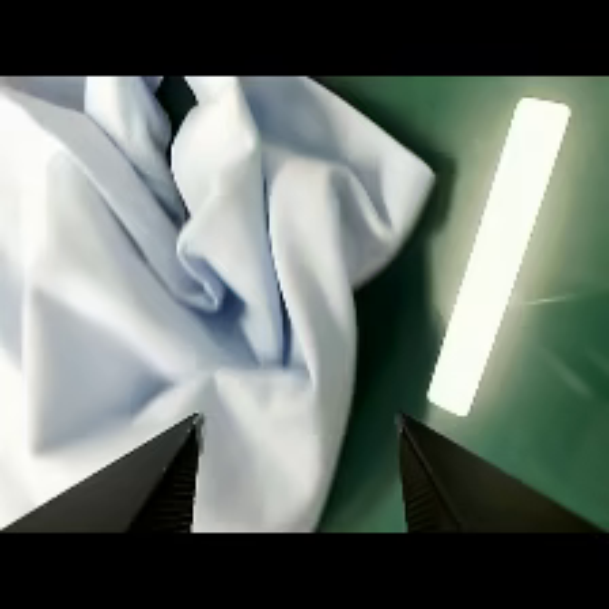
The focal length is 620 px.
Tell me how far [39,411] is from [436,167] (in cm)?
19.5

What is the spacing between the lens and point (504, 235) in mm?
215

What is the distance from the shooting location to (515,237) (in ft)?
0.699

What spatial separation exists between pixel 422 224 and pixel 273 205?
5.6cm

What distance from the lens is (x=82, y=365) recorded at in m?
0.276

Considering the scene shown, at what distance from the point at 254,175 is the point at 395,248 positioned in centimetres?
6.0

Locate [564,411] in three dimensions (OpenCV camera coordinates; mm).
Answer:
(102, 25, 213)

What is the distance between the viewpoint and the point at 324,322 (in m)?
0.229

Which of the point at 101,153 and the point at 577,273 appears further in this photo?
the point at 101,153

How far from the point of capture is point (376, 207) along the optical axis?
9.22 inches

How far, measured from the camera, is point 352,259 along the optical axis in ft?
0.772

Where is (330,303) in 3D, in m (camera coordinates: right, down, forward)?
(0.024, -0.013, 0.229)

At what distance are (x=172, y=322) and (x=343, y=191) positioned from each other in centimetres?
8.9

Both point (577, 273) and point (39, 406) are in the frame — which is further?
point (39, 406)

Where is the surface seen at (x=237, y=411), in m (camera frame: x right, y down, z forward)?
(-0.010, 0.029, 0.247)

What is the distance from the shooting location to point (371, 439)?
26.7 cm

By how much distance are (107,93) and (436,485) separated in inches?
9.57

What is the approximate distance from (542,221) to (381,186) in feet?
0.189

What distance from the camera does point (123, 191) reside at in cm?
27.9

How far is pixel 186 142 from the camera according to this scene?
0.871ft
